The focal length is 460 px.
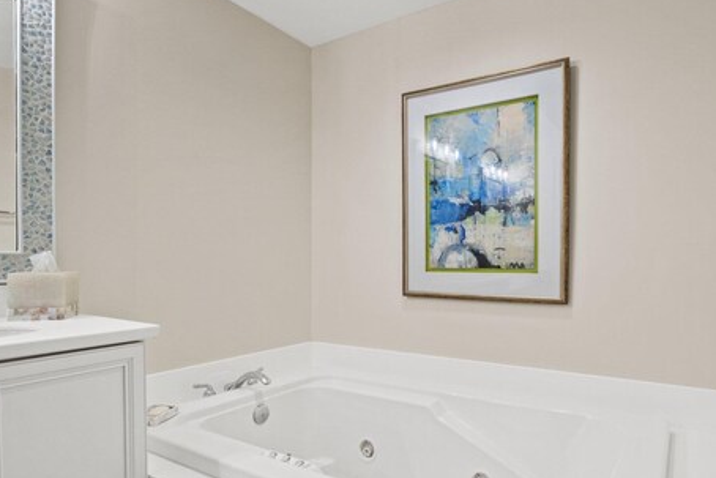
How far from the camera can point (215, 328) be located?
2.17 meters

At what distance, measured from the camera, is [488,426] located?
1761mm

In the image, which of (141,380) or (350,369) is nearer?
(141,380)

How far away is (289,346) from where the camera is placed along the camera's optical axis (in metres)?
2.49

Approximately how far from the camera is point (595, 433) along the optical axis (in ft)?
4.90

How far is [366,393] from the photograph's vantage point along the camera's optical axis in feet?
6.73

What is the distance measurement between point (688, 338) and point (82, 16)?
97.2 inches

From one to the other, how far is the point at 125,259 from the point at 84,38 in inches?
31.8

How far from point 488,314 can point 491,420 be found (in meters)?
0.46

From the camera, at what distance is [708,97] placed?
4.95ft

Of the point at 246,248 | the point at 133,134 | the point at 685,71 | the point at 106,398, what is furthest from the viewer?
the point at 246,248

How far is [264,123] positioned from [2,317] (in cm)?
135

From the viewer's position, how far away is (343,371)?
243 cm

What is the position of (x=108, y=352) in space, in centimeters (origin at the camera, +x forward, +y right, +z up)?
(131, -66, -31)

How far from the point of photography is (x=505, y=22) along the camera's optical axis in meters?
1.99

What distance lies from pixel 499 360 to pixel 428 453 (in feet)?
1.63

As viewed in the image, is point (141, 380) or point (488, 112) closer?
point (141, 380)

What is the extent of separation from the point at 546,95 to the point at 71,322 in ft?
6.16

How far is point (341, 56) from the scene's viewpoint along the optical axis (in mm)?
2556

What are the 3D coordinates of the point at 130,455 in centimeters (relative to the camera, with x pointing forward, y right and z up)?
(134, -63, -61)

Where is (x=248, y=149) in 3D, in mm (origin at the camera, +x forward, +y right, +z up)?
(2342, -516, 429)

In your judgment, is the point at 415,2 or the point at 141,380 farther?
the point at 415,2

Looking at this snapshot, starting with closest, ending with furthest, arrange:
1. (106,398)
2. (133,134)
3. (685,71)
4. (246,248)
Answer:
(106,398) → (685,71) → (133,134) → (246,248)
